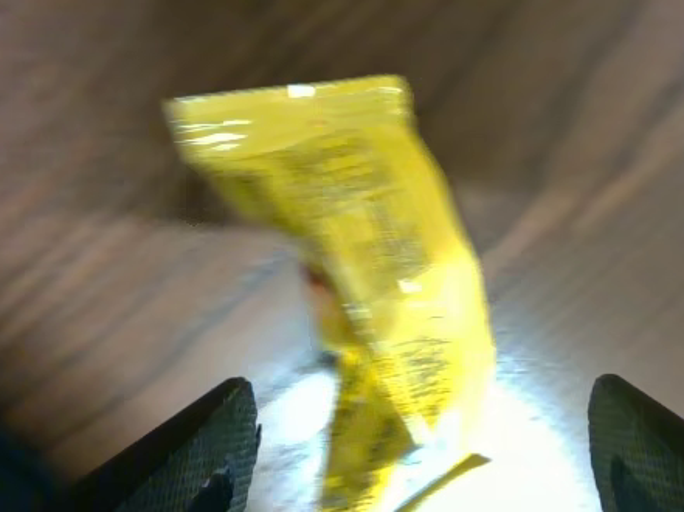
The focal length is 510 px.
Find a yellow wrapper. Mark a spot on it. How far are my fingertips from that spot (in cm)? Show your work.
Where the fingertips would meet: pixel (416, 415), depth ≈ 9.5 cm
Yellow wrapper: pixel (309, 154), depth ≈ 10.4 cm
Forward = object depth − fingertip depth = 10.4 − 9.5 = 0.9 cm
Right of the fingertips ≈ -2.2 cm
Down from the fingertips ≈ -5.0 cm
Straight-line distance = √(forward² + right² + down²) = √(0.9² + (-2.2)² + (-5.0)²) = 5.5 cm
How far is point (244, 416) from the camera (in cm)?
9.2
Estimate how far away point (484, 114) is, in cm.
13.3
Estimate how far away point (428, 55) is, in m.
0.13
